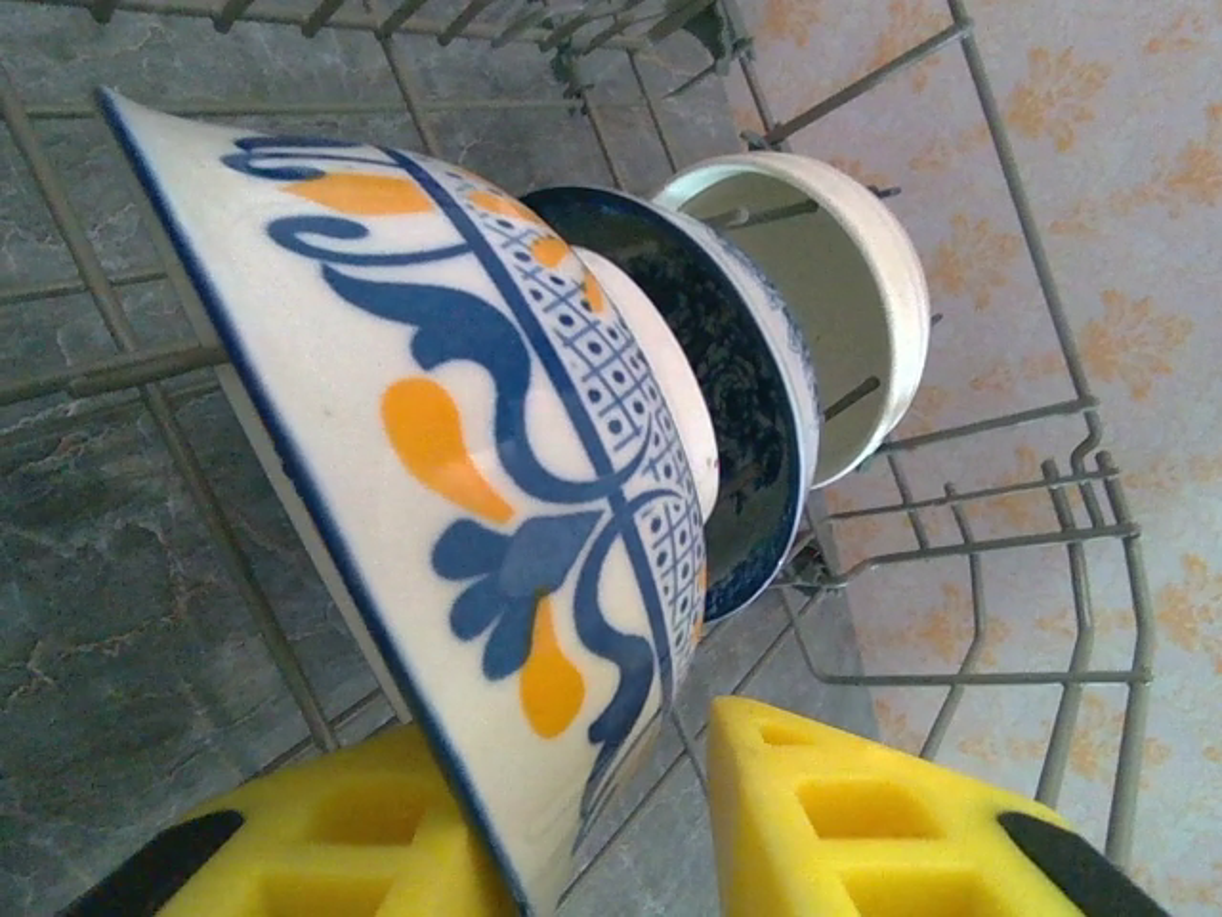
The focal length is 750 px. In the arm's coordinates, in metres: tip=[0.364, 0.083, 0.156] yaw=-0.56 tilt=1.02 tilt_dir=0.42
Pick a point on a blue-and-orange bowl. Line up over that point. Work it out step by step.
Blue-and-orange bowl: at (478, 421)
Spot straight below the gripper: (244, 720)
Error right in the picture: about -0.036 m, after correcting for the viewing angle (in raw pixels, the point is right of the landing spot)
Error up in the picture: about 0.026 m
Picture right, in the arm's axes = (cos(yaw), sin(yaw)) = (cos(-0.56), sin(-0.56)) = (0.847, -0.531)
Picture up, in the arm's axes = (-sin(yaw), cos(yaw)) = (0.531, 0.847)
Move = error right * picture right + error up * picture up = -0.036 * (0.847, -0.531) + 0.026 * (0.531, 0.847) = (-0.017, 0.041) m
New position = tip + move = (0.364, 0.083) + (-0.017, 0.041) = (0.347, 0.124) m
Distance to move = sqrt((-0.017)^2 + 0.041^2) = 0.044 m
Lined up to begin with (within 0.02 m)? 0.044 >= 0.02, so no
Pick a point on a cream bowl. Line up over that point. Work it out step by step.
Cream bowl: at (850, 287)
Spot straight below the gripper: (244, 720)
Error right in the picture: about 0.114 m
Error up in the picture: about 0.121 m
Picture right, in the arm's axes = (cos(yaw), sin(yaw)) = (cos(-0.56), sin(-0.56)) = (0.847, -0.531)
Picture up, in the arm's axes = (-sin(yaw), cos(yaw)) = (0.531, 0.847)
Move = error right * picture right + error up * picture up = 0.114 * (0.847, -0.531) + 0.121 * (0.531, 0.847) = (0.161, 0.042) m
New position = tip + move = (0.364, 0.083) + (0.161, 0.042) = (0.525, 0.125) m
Distance to move = sqrt(0.161^2 + 0.042^2) = 0.166 m
Lined up to begin with (within 0.02 m)? 0.166 >= 0.02, so no
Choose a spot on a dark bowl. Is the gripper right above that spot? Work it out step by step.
Dark bowl: at (736, 402)
Spot straight below the gripper: (244, 720)
Error right in the picture: about 0.049 m
Error up in the picture: about 0.064 m
Picture right, in the arm's axes = (cos(yaw), sin(yaw)) = (cos(-0.56), sin(-0.56)) = (0.847, -0.531)
Picture up, in the arm's axes = (-sin(yaw), cos(yaw)) = (0.531, 0.847)
Move = error right * picture right + error up * picture up = 0.049 * (0.847, -0.531) + 0.064 * (0.531, 0.847) = (0.075, 0.028) m
New position = tip + move = (0.364, 0.083) + (0.075, 0.028) = (0.439, 0.111) m
Distance to move = sqrt(0.075^2 + 0.028^2) = 0.080 m
Lined up (within 0.02 m)? 0.080 >= 0.02, so no
